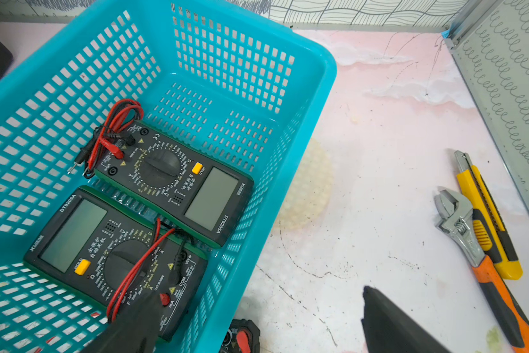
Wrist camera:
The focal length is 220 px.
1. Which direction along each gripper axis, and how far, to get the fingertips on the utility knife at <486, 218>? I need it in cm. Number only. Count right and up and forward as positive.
[+28.7, -7.4, +16.3]
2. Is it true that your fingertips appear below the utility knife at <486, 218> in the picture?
yes
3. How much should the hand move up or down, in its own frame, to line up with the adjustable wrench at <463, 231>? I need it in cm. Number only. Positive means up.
-8.8
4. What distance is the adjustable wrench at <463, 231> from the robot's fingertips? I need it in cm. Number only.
31.4
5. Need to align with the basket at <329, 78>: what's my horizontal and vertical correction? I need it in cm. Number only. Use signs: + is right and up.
[+7.0, +7.6]
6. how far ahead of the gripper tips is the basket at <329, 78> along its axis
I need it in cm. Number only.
17.6
